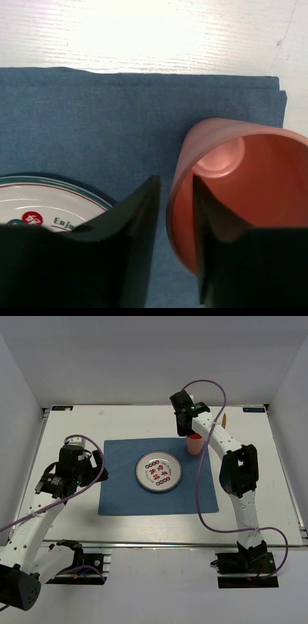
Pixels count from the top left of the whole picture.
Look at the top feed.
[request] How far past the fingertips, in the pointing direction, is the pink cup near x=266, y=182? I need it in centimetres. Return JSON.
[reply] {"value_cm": 3.2}
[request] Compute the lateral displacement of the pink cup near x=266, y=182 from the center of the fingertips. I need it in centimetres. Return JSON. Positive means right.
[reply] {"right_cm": 7.0}
